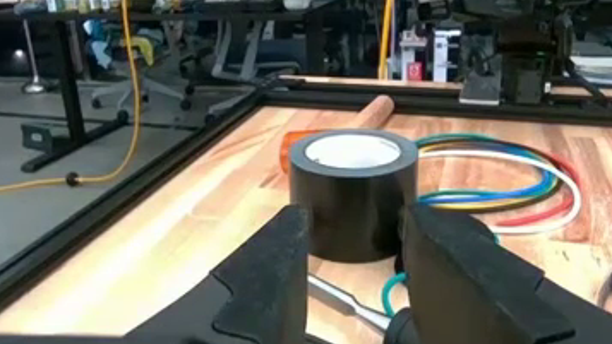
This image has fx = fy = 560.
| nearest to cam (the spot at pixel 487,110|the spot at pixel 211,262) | spot at pixel 211,262 |
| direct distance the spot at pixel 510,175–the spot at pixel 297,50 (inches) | 103 |
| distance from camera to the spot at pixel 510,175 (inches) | 22 |
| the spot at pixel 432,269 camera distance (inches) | 3 |
